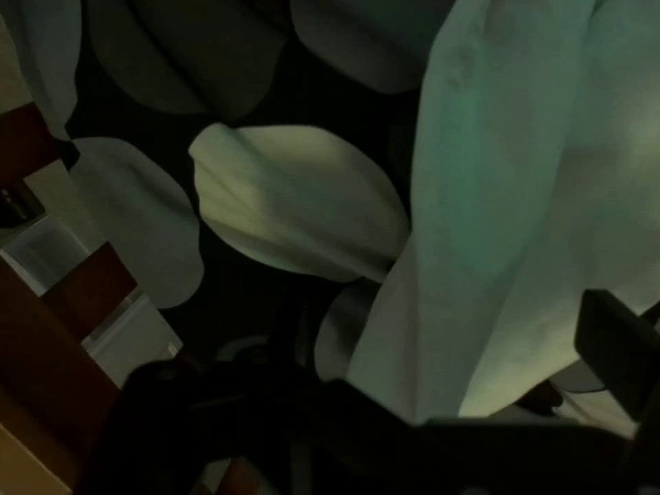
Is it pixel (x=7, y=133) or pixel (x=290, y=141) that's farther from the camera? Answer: pixel (x=7, y=133)
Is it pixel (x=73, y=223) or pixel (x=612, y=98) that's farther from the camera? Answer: pixel (x=73, y=223)
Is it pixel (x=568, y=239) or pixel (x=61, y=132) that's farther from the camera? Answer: pixel (x=61, y=132)
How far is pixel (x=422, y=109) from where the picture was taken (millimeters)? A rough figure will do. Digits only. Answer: 165
